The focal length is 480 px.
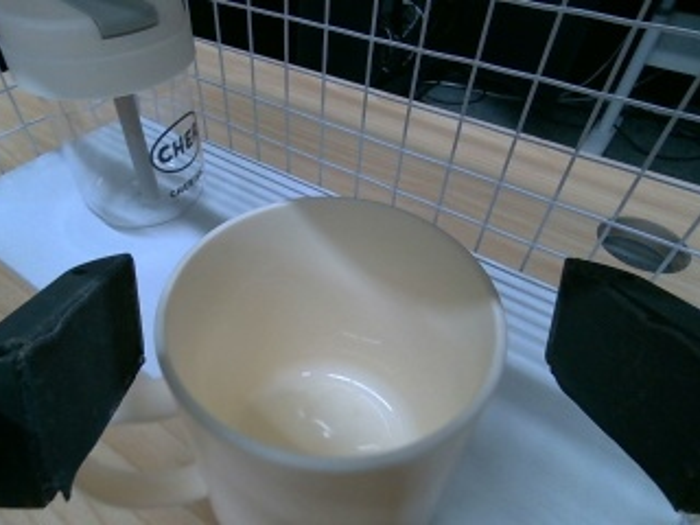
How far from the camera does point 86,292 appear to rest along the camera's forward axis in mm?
72

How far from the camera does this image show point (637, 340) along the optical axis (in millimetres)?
77

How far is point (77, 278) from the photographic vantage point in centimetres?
7.6

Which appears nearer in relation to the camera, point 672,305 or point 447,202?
point 672,305

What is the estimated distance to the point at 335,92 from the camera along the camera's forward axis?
41.0 cm

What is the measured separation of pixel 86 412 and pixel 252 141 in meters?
0.29

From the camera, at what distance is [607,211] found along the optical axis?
0.32 m

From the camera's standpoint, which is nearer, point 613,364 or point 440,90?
point 613,364

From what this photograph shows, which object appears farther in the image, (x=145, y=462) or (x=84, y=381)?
(x=145, y=462)

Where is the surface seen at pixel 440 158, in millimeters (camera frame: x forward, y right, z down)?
(346, 64, -74)

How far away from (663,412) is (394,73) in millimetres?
1881

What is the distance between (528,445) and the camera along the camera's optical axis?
187mm

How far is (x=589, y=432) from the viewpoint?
7.60 inches

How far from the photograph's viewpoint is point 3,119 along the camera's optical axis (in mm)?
368

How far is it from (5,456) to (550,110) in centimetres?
212.5

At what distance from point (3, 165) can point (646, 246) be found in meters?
0.43

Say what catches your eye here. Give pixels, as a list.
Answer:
- cream mug [329,362]
- clear lidded bottle [123,108]

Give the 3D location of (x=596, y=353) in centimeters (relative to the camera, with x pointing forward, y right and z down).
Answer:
(8.6, 4.2, 1.6)
